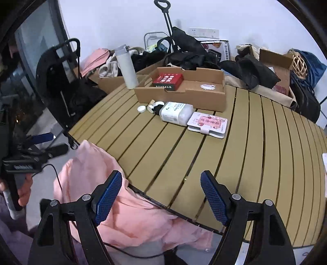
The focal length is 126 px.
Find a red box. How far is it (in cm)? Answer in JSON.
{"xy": [168, 79], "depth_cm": 49.3}
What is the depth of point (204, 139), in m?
0.314
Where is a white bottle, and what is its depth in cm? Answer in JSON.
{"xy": [177, 112], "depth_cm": 32.8}
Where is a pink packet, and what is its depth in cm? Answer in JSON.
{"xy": [208, 124], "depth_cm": 31.1}
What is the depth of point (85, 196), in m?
0.070
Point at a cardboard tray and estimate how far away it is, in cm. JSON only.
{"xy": [184, 96], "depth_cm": 37.3}
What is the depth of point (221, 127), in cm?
29.7
